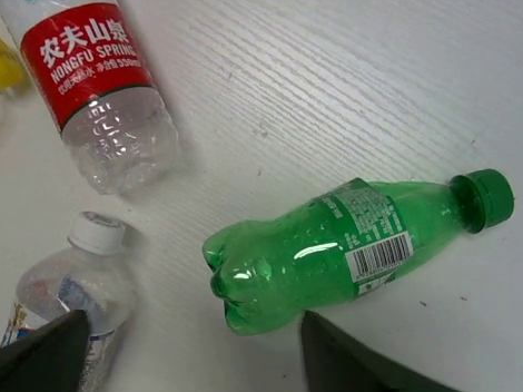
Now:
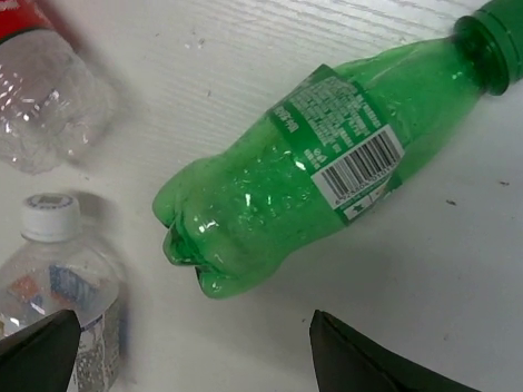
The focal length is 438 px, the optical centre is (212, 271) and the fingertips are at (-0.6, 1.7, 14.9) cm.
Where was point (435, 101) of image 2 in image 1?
[436, 224]
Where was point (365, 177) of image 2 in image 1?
[382, 264]
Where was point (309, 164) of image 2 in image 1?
[346, 244]
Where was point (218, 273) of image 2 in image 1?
[244, 311]
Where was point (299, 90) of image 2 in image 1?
[342, 191]
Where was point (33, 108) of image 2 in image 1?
[133, 143]
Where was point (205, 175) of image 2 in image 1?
[258, 231]
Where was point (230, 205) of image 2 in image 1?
[277, 258]
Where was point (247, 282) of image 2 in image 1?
[264, 326]
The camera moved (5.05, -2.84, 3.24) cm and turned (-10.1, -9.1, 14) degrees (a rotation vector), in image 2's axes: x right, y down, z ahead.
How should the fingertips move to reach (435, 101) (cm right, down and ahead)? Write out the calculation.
Match in image 1: (436, 224)
Lens distortion: small
With the camera's turn undone = (436, 224) rotated by (10.1, 9.1, -14) degrees = (514, 63)
Parallax in x = 514 - 435 = 79 px
Pixels from centre = 514 - 212 = 302 px
Depth = (focal length * move right - pixels from centre * move ahead) / parallax = (438 * 5.05 - 302 * 3.24) / 79 = (2211.9 - 978.48) / 79 = 1233.42 / 79 = 15.6 cm
Right of the camera ≈ 8.0 cm
Down from the camera ≈ -6.2 cm
Offset = (right, down, depth) - fingertips = (8.0, -6.2, 15.6) - (-0.6, 1.7, 14.9) = (8.6, -7.9, 0.7) cm
If I closed now, would that point be between the fingertips? no
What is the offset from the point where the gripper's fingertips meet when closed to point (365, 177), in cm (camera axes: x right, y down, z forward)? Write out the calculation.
Match in image 1: (382, 264)
Lens distortion: small
With the camera's turn undone = (382, 264) rotated by (10.1, 9.1, -14) degrees = (456, 128)
Parallax in x = 456 - 365 = 91 px
Pixels from centre = 456 - 212 = 244 px
Depth = (focal length * move right - pixels from centre * move ahead) / parallax = (438 * 5.05 - 244 * 3.24) / 91 = (2211.9 - 790.56) / 91 = 1421.34 / 91 = 15.6 cm
Right of the camera = (x - centre x) * depth / focal length = (365 - 212) * 15.6 / 438 = 5.4 cm
Down from the camera = (y - centre y) * depth / focal length = (177 - 271) * 15.6 / 438 = -3.3 cm
Offset = (right, down, depth) - fingertips = (5.4, -3.3, 15.6) - (-0.6, 1.7, 14.9) = (6.0, -5.0, 0.7) cm
If I closed now, would that point be between the fingertips? no
